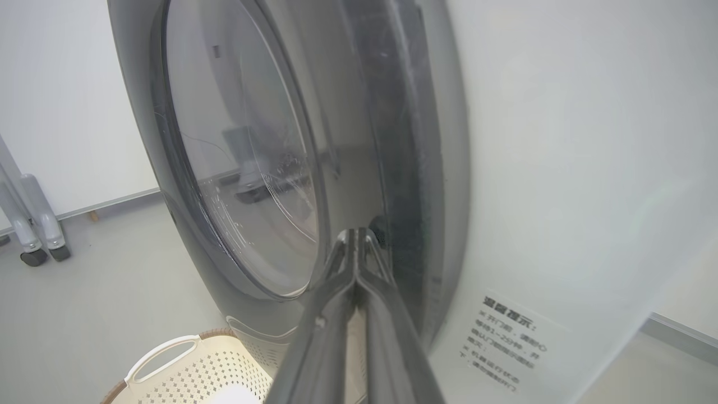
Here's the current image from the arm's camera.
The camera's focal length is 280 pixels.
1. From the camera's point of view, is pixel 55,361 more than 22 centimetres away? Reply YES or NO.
YES
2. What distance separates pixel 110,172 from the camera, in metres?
0.964 metres
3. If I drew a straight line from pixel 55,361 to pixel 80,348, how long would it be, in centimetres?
4.2 centimetres
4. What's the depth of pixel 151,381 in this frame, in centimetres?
40.6 centimetres
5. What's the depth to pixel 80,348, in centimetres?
52.8 centimetres
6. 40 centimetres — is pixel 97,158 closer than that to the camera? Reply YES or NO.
NO
